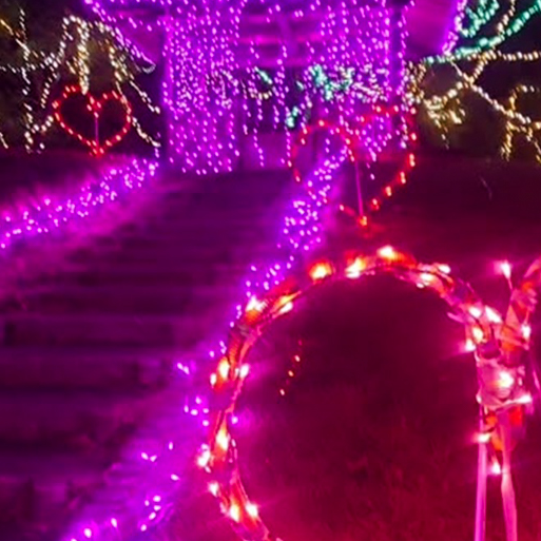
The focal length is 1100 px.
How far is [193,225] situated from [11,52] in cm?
1676

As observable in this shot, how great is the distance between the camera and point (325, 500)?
16.3 feet

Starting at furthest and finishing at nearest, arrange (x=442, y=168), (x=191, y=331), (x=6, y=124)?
(x=6, y=124) → (x=442, y=168) → (x=191, y=331)

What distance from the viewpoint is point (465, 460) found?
17.5 feet

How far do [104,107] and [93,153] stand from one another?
8.56 metres

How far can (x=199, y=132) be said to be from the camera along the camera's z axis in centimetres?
1749

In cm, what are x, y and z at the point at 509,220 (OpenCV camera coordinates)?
(240, -50, 1136)

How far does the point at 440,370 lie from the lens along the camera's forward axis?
673cm

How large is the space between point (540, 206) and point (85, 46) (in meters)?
15.5

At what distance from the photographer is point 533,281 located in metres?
2.95

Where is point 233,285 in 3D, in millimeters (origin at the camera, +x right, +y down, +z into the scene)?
(-257, 103, 7614)

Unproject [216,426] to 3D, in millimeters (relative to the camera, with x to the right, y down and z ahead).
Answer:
(-146, 425, 2974)

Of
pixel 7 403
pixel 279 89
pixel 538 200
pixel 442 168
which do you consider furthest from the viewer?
pixel 279 89

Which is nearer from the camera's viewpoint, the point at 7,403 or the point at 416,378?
the point at 7,403

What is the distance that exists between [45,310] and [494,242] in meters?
4.66

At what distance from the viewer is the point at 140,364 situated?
579cm

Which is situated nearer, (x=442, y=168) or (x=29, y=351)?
(x=29, y=351)

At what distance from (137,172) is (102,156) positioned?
156 centimetres

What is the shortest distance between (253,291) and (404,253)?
14.8 feet

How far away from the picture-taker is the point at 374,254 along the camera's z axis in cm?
294

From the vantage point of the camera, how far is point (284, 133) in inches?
681

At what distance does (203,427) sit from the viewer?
5.28 m

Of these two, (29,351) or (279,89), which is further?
(279,89)
